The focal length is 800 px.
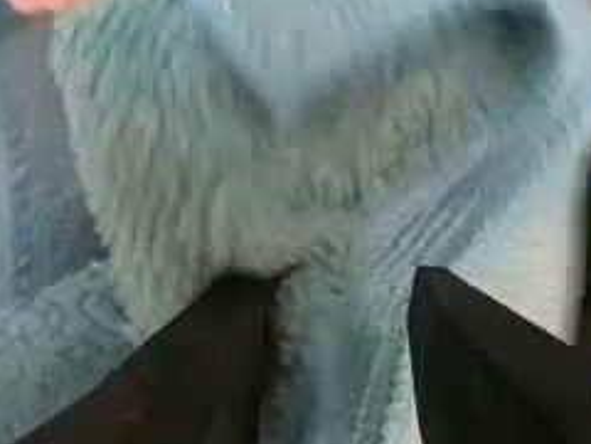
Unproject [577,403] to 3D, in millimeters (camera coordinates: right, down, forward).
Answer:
(23, 15, 69)

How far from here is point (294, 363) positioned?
10.5 centimetres

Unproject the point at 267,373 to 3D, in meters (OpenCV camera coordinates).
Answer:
(-0.004, 0.019, 0.103)

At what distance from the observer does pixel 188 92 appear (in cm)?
10.2

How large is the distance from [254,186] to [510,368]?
42mm

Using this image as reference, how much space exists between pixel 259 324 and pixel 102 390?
27 millimetres

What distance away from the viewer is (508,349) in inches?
3.15

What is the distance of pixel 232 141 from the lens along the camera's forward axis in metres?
0.10

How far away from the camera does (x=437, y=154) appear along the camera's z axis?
113 mm

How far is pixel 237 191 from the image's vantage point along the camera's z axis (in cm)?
10.4

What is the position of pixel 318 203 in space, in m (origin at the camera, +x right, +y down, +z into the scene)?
(0.003, -0.003, 0.107)

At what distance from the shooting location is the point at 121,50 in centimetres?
10.0

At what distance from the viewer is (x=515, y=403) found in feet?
0.24

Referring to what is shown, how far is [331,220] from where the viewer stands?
0.353ft
